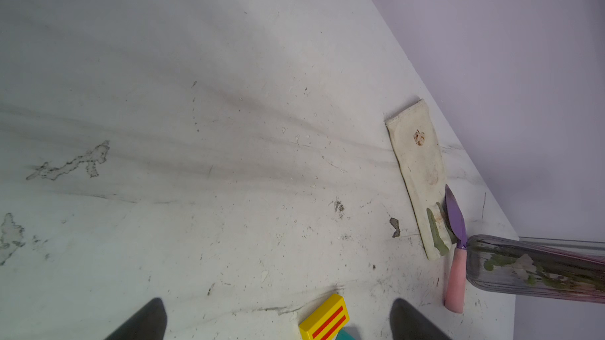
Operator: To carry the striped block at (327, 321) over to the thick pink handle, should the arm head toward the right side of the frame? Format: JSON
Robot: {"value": "yes"}
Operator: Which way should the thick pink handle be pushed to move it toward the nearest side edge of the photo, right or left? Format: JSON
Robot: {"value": "right"}
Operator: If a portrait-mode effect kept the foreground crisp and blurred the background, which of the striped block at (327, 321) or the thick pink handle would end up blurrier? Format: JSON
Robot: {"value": "the thick pink handle"}
